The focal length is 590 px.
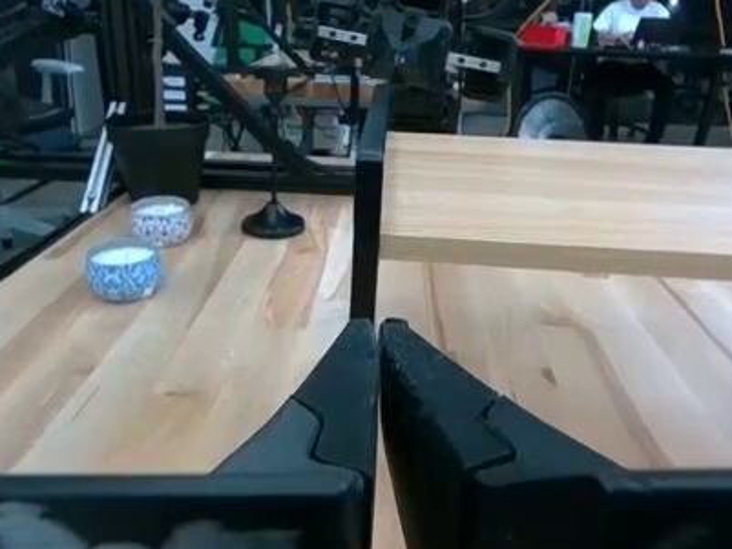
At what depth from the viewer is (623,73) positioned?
3.88 m

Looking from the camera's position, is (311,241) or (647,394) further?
(311,241)

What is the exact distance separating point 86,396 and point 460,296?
302 mm

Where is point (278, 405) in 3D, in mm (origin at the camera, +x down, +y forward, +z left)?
(81, 371, 55)

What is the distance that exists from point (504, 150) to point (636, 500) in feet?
1.19

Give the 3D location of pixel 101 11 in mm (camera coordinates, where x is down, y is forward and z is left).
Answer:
(-305, 658, 307)

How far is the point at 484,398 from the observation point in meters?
0.07

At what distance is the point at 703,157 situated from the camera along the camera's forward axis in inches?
15.02

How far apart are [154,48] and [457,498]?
697 millimetres

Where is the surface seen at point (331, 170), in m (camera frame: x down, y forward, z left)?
(-0.135, 0.765, 0.046)

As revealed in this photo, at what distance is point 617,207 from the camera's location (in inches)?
11.32

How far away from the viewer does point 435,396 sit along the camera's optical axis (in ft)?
0.25

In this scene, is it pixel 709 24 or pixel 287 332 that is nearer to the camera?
pixel 287 332

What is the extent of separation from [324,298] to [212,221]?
0.21 metres

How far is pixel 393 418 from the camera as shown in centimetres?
9.2

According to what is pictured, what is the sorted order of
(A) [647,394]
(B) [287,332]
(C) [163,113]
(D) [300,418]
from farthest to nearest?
(C) [163,113], (B) [287,332], (A) [647,394], (D) [300,418]

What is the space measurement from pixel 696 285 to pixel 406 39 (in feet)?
1.12

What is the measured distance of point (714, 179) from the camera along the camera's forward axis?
13.26 inches

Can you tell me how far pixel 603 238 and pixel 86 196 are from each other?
1.963 ft

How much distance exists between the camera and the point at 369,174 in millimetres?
229

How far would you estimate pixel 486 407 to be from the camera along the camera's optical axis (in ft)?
0.24

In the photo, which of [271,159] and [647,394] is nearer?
[647,394]

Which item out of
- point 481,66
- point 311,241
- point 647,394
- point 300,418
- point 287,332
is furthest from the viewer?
point 311,241
